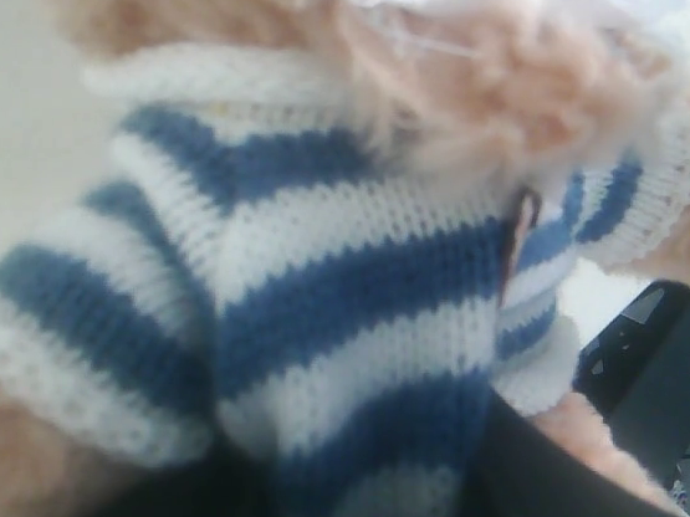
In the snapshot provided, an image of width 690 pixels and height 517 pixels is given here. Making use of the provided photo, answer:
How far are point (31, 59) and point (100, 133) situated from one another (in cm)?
3.4

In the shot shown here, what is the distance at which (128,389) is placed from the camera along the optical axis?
78 millimetres

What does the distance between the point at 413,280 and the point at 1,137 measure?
197 millimetres

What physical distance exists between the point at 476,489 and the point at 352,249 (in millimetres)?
31

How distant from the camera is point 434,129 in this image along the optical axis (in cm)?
7.9

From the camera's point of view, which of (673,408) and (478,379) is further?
(673,408)

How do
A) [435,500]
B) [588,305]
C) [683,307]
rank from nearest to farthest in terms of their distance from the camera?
1. [435,500]
2. [588,305]
3. [683,307]

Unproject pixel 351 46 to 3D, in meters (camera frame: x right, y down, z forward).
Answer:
(0.001, -0.027, 0.077)

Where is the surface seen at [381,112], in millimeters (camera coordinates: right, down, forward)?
(5, -19, 78)

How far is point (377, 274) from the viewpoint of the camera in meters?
0.079

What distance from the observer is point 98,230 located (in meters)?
0.081

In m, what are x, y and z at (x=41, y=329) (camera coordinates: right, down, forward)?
(-0.037, 0.009, 0.077)

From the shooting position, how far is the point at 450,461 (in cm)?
7.2

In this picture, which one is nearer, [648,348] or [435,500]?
[435,500]

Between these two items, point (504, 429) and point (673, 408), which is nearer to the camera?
point (504, 429)

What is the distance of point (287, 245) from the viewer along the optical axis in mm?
77

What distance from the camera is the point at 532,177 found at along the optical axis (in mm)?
84

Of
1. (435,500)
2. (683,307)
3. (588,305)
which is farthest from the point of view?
(683,307)

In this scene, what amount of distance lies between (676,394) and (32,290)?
520 mm

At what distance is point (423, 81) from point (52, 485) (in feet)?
0.227

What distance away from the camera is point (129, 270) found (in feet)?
0.260

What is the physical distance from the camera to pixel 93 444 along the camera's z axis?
7.8 cm
